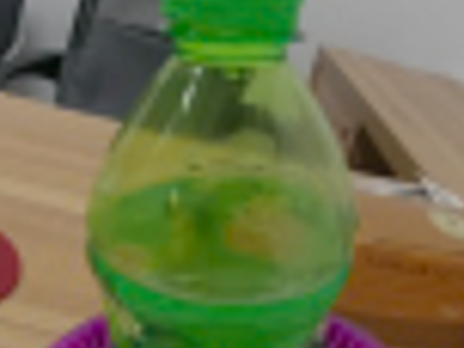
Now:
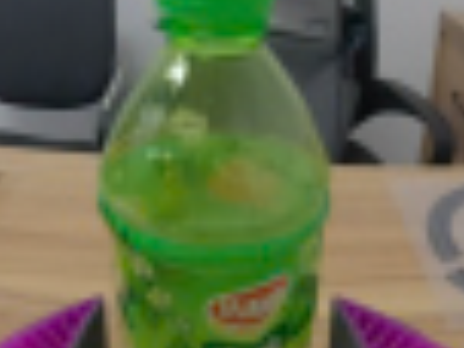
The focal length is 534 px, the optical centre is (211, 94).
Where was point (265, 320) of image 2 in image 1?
moved
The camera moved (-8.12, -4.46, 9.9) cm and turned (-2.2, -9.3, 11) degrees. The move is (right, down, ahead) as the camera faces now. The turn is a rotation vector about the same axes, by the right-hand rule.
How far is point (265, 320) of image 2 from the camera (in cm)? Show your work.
Same point in image 1: it moved, so can't triangulate
Depth ~ 13.0 cm
